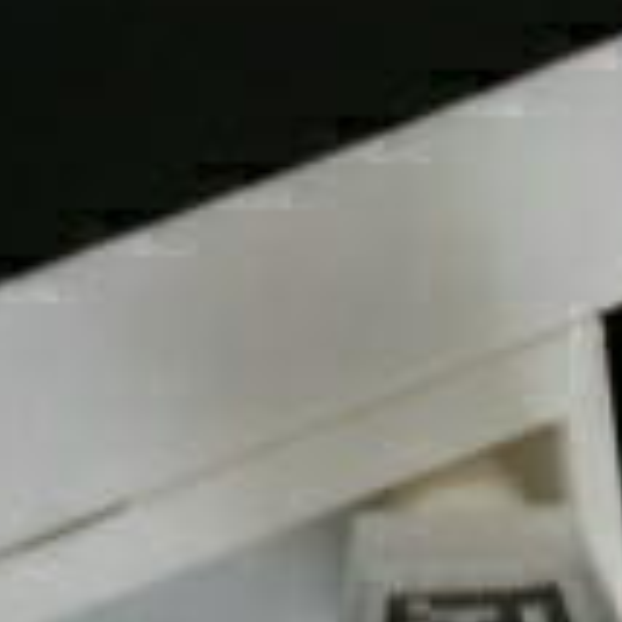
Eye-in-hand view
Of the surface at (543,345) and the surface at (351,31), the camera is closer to the surface at (543,345).
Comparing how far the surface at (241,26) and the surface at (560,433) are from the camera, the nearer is the surface at (560,433).
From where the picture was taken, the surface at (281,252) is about 12.7 cm away.
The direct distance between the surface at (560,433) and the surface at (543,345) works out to 0.9 cm.
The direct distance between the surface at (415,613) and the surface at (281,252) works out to 4.4 cm.
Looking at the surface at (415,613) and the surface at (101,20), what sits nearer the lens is the surface at (415,613).
